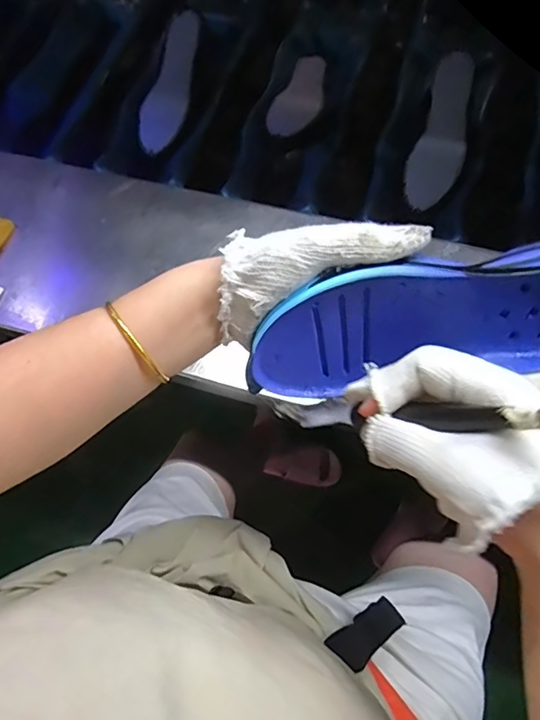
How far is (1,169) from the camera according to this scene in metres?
0.69

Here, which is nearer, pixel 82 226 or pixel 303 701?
pixel 303 701

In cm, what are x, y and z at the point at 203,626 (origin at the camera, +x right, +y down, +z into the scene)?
(-3.3, 13.2, 25.3)

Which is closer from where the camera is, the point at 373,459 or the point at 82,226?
the point at 373,459

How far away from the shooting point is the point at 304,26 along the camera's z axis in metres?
0.83

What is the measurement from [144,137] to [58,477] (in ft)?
2.50

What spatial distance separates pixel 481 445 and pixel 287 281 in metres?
0.14

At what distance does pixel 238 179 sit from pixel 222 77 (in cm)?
18.6

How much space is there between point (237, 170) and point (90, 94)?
29.9 centimetres

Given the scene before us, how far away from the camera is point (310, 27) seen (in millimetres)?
839

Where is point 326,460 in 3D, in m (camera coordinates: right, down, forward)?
(0.130, 0.229, 1.169)

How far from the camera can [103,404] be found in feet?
1.03

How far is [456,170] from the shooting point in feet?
2.18

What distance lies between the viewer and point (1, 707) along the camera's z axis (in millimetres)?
170

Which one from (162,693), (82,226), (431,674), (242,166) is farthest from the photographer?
(242,166)

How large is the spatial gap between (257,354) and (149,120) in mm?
572

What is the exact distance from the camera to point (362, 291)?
308 millimetres

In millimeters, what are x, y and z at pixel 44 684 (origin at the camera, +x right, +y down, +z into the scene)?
(-81, 116, 183)

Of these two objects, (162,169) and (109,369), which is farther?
(162,169)

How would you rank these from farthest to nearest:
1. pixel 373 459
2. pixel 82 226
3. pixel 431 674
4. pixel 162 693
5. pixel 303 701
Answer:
pixel 82 226, pixel 431 674, pixel 373 459, pixel 303 701, pixel 162 693

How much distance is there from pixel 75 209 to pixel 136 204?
0.256ft

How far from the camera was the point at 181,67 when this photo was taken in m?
0.73

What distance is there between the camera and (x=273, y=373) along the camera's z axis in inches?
13.18
